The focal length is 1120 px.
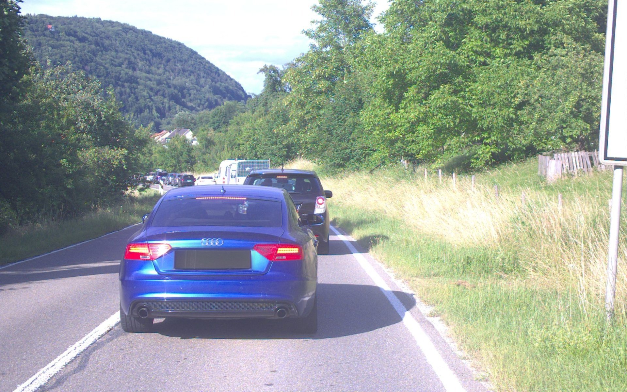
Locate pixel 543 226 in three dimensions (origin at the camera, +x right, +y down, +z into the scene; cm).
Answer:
(370, 55, 1780)

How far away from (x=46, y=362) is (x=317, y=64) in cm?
7116

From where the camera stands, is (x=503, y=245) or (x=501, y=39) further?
(x=501, y=39)

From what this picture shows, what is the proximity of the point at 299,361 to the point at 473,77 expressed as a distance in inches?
1461

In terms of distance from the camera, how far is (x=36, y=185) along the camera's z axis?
81.0 ft

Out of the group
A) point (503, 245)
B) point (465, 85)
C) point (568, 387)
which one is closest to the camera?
point (568, 387)

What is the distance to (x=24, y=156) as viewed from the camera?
84.1ft

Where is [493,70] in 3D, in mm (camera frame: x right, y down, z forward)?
(7457, -4918, 45698)

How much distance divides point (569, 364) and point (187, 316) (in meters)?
3.23

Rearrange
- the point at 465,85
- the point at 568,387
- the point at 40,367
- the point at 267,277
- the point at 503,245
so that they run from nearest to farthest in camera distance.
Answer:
the point at 568,387, the point at 40,367, the point at 267,277, the point at 503,245, the point at 465,85

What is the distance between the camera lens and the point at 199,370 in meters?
8.60

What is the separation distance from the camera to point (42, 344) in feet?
31.6

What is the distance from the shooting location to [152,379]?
8211 mm

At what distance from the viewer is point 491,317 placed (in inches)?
440

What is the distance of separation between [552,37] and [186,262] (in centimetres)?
3898

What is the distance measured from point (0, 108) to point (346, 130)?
5280cm

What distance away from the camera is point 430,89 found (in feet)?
157

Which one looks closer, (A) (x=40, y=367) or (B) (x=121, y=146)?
(A) (x=40, y=367)

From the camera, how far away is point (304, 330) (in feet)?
33.1

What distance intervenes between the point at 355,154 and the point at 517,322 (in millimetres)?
62705

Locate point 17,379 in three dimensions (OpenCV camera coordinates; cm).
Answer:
(-214, 136, 815)

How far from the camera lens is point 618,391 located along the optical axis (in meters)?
6.81
